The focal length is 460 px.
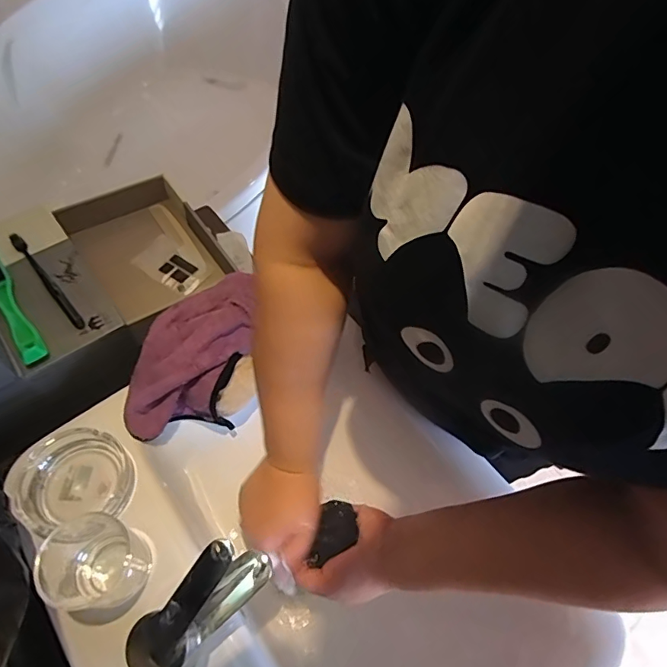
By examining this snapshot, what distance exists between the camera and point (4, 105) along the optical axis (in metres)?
1.50

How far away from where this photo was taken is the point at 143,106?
1.90 metres

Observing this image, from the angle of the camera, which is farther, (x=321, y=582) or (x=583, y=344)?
(x=321, y=582)

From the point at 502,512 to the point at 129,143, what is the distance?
2009 mm

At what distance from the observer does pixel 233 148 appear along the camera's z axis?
2.21 metres

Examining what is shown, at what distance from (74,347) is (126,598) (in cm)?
27.7

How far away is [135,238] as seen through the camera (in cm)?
71.1

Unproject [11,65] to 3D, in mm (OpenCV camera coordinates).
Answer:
(-1039, -862, 1480)

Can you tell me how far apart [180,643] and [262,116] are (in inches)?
91.93

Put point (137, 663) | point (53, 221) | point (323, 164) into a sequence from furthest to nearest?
point (53, 221) > point (137, 663) > point (323, 164)

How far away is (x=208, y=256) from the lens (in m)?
0.70

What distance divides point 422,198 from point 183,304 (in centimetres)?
39.9

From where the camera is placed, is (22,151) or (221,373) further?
(22,151)

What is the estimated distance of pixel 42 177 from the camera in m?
1.65

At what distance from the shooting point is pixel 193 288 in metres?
0.67

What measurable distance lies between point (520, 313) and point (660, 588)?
0.721 ft

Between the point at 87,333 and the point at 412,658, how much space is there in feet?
1.66

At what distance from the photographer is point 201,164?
2.14 meters

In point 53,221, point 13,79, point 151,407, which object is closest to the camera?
point 151,407

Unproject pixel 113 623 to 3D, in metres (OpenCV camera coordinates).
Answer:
(-0.204, 0.269, 0.426)

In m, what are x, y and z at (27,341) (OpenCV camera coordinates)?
(-0.353, 0.009, 0.529)

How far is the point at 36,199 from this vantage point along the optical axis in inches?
65.17

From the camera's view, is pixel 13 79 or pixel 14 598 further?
pixel 13 79
